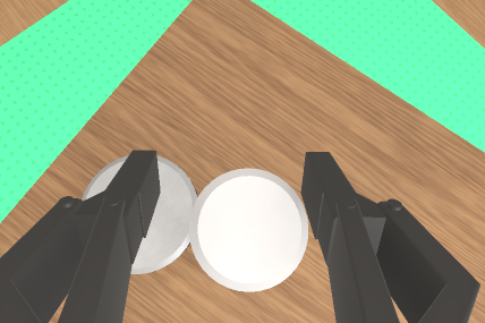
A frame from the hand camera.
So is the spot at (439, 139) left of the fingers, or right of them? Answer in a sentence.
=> The spot at (439, 139) lies to the gripper's right.
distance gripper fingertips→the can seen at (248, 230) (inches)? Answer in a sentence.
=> From the end effector fingertips to the can seen at (248, 230) it is 1.0 inches.
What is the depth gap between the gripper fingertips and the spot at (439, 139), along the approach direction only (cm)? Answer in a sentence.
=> Along where the gripper points, the separation between its tips and the spot at (439, 139) is 13.9 centimetres.
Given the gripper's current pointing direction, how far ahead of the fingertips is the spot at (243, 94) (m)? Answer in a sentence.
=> Along the tool axis, the spot at (243, 94) sits beyond the tool tip by 0.158 metres.
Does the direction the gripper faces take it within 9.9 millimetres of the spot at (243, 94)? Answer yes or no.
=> no
